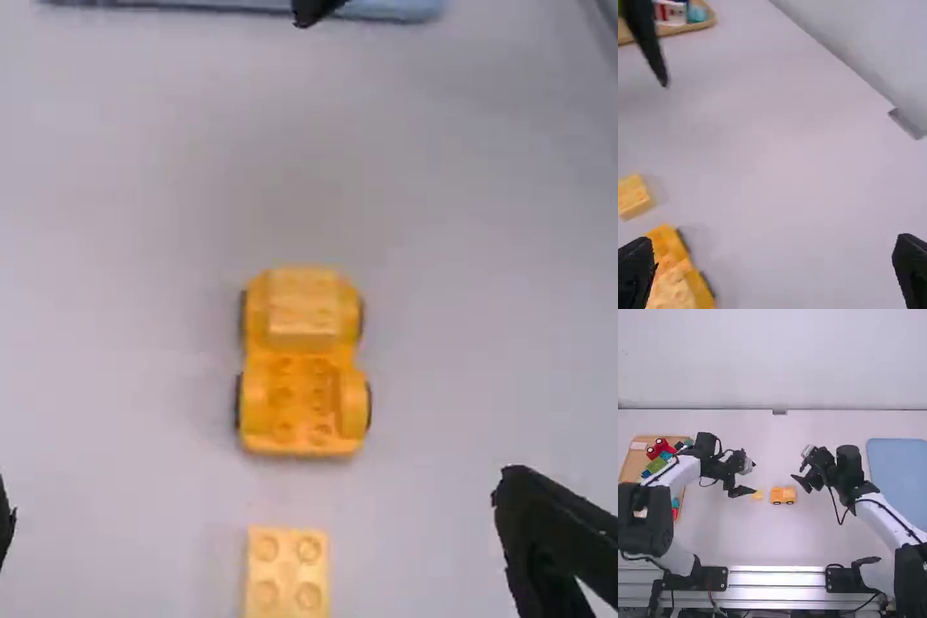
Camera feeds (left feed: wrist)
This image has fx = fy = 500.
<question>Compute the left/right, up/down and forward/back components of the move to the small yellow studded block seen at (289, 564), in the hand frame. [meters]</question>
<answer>To get to the small yellow studded block seen at (289, 564): 0.014m right, 0.099m down and 0.060m forward.</answer>
